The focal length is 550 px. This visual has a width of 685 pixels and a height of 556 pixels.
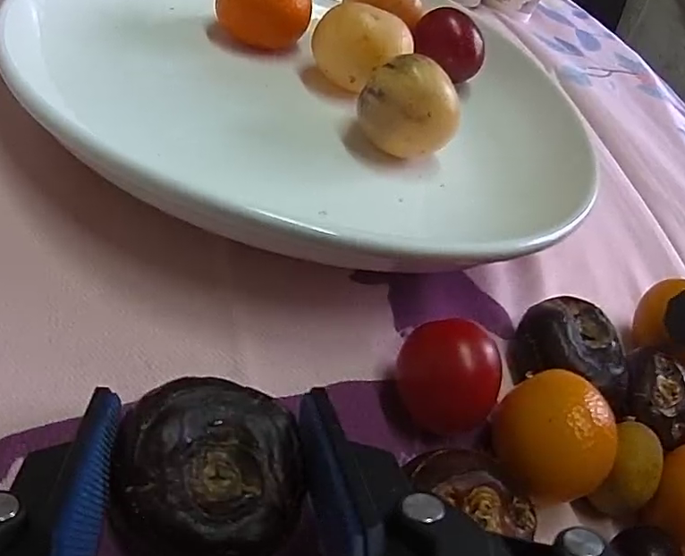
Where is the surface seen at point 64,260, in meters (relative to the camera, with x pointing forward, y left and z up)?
(0.141, 0.078, 0.005)

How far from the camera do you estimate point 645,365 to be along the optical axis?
0.171 m

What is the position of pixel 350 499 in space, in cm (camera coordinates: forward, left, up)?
(8.7, -0.3, -3.7)

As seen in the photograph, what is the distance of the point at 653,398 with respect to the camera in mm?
162

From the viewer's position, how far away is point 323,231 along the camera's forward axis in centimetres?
12.7

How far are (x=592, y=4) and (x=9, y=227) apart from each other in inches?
62.97

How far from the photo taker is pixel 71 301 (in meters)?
0.134

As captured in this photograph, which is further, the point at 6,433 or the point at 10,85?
the point at 10,85

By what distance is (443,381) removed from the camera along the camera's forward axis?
0.442 feet

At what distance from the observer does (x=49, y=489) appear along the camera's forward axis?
0.077 m

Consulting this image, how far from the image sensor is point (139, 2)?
0.760 feet

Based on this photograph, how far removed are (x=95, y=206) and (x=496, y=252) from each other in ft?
0.393

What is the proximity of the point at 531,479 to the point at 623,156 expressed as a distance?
0.259m

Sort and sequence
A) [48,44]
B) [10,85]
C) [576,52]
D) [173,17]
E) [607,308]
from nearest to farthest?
[10,85], [48,44], [607,308], [173,17], [576,52]

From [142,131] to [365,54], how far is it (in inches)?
3.67

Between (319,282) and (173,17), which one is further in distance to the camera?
(173,17)

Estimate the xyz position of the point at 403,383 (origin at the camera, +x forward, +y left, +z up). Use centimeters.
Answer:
(14.1, -1.6, -2.7)

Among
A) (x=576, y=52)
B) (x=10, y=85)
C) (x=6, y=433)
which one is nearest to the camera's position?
(x=6, y=433)

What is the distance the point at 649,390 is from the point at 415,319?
0.286 feet

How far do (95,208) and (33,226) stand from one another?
2.1cm

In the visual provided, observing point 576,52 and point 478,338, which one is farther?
point 576,52

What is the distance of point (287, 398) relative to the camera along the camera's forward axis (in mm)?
140

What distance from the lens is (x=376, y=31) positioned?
8.11 inches
